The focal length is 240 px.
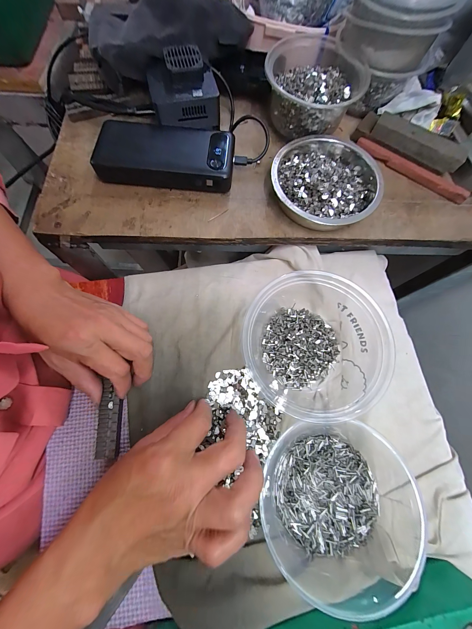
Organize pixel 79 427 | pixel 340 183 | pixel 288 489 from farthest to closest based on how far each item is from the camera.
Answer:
pixel 340 183 → pixel 79 427 → pixel 288 489

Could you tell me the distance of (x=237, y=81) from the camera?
0.327 metres

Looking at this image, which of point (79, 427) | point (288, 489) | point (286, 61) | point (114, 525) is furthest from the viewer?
point (286, 61)

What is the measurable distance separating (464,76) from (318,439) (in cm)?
46.8

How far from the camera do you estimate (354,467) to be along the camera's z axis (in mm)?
216

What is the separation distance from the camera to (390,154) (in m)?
0.297

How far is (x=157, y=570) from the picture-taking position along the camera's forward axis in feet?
0.622

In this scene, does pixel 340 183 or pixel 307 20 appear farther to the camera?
pixel 307 20

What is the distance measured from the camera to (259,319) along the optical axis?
267 millimetres

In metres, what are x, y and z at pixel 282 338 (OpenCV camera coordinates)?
(0.051, 0.027, 0.258)

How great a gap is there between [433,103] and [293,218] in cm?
20.7

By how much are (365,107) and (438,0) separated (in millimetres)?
98

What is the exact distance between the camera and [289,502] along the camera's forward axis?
20.3 cm

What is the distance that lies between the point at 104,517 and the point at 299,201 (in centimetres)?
31.5

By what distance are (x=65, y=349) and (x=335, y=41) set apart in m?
0.435

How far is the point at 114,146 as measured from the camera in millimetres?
261

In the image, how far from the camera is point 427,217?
285 millimetres

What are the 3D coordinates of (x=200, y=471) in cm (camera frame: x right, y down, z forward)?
(-2.4, 10.4, 15.7)

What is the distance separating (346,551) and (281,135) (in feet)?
1.431

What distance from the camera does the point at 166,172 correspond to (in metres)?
0.262

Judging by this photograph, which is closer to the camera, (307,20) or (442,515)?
(442,515)

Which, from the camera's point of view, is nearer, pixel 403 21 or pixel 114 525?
pixel 114 525

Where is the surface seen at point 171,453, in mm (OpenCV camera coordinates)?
(-43, 93, 158)
